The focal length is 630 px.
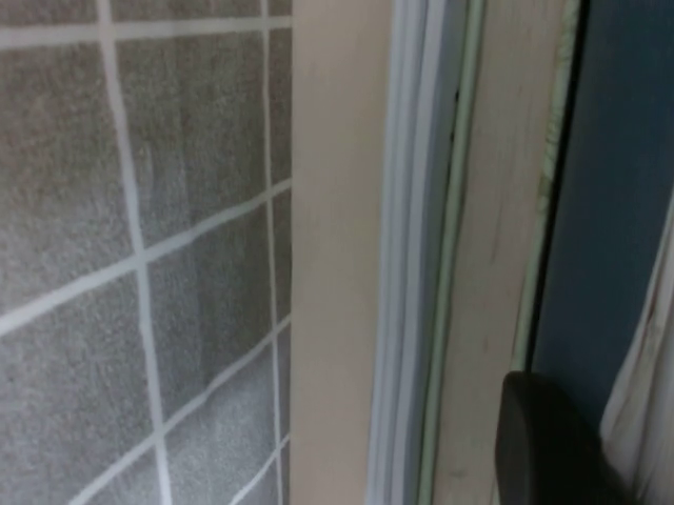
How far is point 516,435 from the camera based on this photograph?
0.097m

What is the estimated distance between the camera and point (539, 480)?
0.251 ft

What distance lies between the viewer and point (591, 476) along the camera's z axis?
3.07 inches

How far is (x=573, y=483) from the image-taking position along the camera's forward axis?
0.076 m

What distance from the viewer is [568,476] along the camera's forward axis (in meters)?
0.078

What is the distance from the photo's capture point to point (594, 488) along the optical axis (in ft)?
0.246

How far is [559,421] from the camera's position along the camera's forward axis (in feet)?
0.301

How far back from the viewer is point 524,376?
0.359 feet
